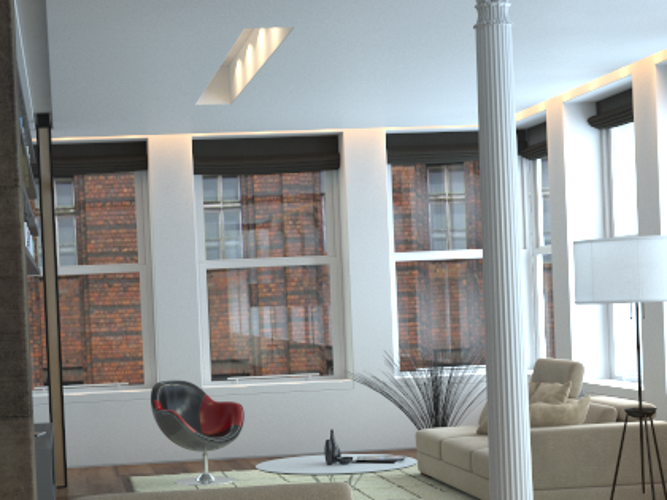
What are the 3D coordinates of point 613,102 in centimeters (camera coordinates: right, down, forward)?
(225, -118, 1174)

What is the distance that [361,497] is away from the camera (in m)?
10.1

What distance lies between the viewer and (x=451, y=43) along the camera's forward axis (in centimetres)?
890

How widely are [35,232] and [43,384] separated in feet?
8.88

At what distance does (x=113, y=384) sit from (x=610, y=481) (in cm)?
563

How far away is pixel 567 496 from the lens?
8814 mm

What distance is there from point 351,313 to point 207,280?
4.59ft

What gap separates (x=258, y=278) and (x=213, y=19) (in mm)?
5876

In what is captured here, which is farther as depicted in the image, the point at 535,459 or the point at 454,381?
the point at 454,381

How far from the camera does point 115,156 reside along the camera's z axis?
13.1 metres

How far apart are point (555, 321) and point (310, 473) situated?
14.7ft

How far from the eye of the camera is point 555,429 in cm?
883

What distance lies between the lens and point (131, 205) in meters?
13.2

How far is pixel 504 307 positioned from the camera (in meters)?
6.11

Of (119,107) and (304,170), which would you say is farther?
(304,170)

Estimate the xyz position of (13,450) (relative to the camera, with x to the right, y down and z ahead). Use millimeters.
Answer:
(-1388, 867, 5987)

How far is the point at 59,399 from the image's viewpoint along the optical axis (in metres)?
11.3

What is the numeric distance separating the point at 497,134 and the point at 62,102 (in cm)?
509

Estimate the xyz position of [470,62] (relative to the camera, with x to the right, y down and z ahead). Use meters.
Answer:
(0.91, -1.25, 9.68)

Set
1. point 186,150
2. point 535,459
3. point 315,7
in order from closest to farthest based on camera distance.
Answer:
1. point 315,7
2. point 535,459
3. point 186,150

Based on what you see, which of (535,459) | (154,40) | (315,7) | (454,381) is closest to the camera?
(315,7)

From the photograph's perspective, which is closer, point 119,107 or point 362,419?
point 119,107

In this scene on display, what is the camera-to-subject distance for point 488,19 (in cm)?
618
